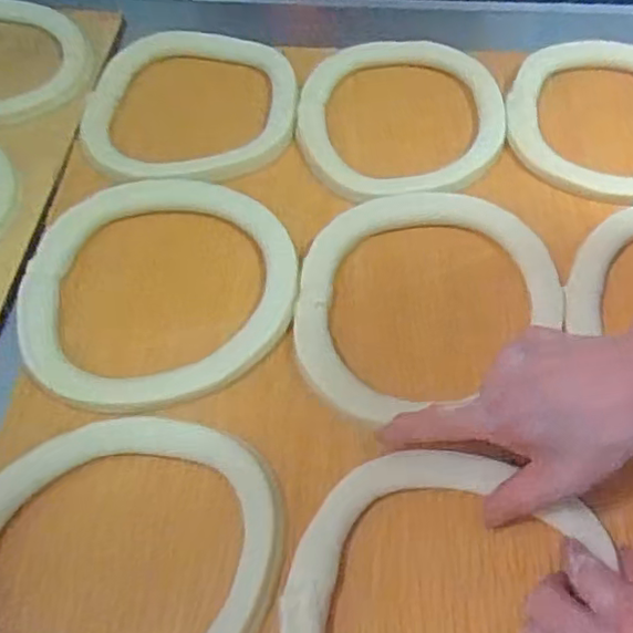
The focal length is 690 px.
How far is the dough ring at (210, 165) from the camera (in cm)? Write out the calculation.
Opposite edges: (84, 106), (297, 105)
Physical size ≈ 17.0 cm
Apparent size = √((297 − 84)² + (106 − 105)²) = 213 px
Depth = focal length × physical size ÷ apparent size = 690 × 17.0 ÷ 213 = 55.1 cm
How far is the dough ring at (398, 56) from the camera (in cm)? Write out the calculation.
Opposite edges: (295, 125), (506, 125)
Physical size ≈ 16.9 cm
Apparent size = 506 − 295 = 211 px
Depth = focal length × physical size ÷ apparent size = 690 × 16.9 ÷ 211 = 55.3 cm
